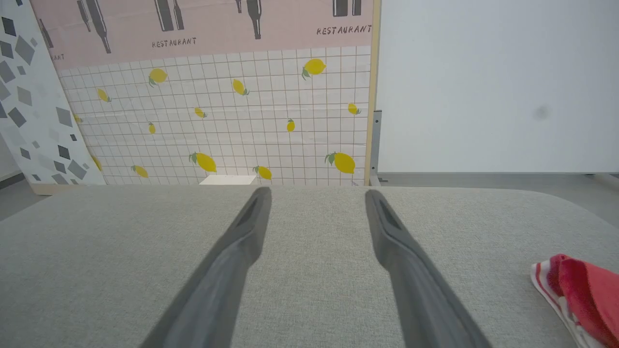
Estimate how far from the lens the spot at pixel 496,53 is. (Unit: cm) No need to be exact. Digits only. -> 88
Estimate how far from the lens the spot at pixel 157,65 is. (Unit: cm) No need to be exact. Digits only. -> 88
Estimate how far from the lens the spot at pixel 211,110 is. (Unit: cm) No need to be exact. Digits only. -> 93
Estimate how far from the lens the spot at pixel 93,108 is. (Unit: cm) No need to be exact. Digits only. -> 99
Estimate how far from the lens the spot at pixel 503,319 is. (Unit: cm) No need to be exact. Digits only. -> 21
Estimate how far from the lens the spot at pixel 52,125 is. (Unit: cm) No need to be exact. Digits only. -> 106
